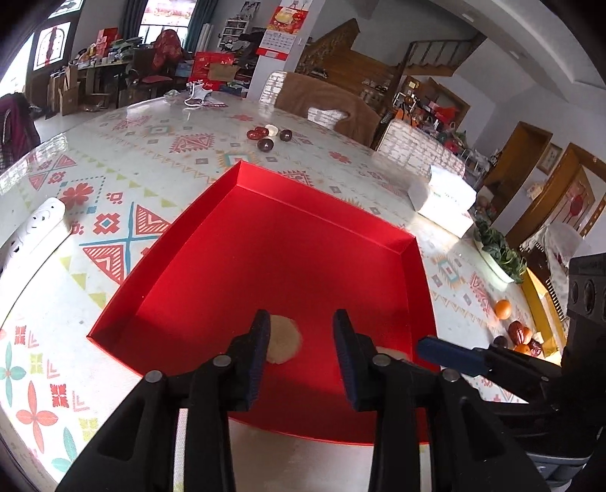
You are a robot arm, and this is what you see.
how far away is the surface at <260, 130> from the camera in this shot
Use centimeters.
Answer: I'd say 39.8 cm.
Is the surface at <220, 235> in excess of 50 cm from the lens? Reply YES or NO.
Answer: NO
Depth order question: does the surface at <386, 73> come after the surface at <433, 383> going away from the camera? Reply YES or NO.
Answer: YES
